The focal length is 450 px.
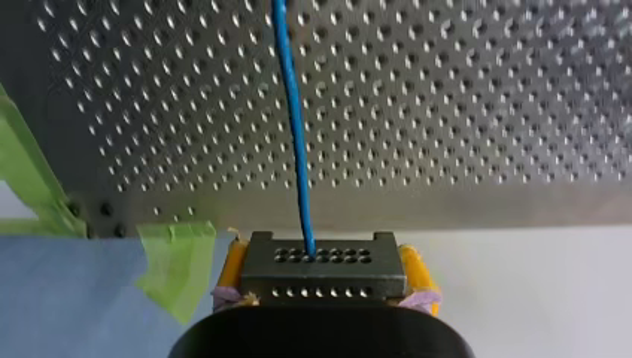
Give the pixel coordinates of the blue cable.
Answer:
[295, 134]

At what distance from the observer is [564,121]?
1.107 ft

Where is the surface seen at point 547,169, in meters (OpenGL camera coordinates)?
(0.190, 0.018, -0.372)

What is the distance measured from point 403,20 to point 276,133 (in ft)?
0.40

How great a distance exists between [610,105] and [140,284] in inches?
16.23

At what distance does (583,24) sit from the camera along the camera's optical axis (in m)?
0.28

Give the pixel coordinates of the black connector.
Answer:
(322, 273)

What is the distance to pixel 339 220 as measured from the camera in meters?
0.41

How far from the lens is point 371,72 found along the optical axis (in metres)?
0.30

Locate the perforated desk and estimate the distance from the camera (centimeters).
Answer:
(462, 112), 33.1 centimeters

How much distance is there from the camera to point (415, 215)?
0.41 m

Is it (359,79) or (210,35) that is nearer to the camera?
(210,35)

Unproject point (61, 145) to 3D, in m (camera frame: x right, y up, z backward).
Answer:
(-0.197, 0.035, -0.346)

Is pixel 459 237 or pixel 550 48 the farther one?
pixel 459 237

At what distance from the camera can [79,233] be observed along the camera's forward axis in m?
0.42

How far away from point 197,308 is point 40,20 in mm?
264

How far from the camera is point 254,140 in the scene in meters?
0.35

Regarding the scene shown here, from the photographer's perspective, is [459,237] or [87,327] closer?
[87,327]

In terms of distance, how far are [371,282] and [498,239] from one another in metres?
0.68

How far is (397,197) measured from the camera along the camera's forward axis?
1.293ft
